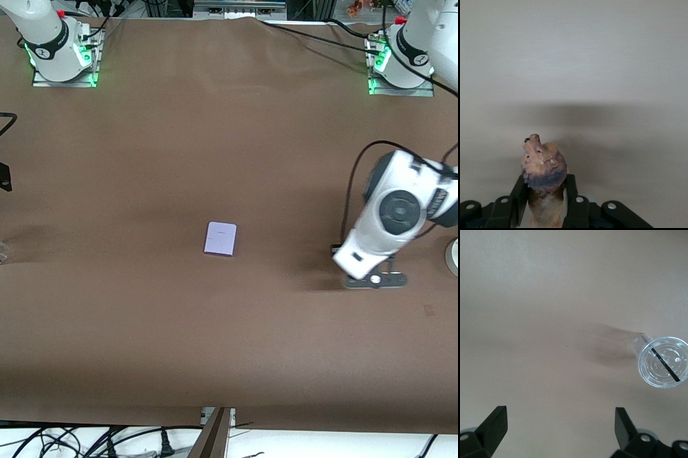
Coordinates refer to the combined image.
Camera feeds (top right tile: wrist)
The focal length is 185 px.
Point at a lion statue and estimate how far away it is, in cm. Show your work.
Position in the image: (542, 166)
Opposite edges: (524, 180), (564, 180)
Span in pixels = 564 - 524 = 40 px
Physical span ≈ 2.8 cm
Distance from the camera = focal length * physical span / span in pixels = 185 * 2.8 / 40 = 12.9 cm
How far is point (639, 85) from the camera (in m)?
0.219
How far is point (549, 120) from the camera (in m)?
0.235
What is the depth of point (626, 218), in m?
0.097
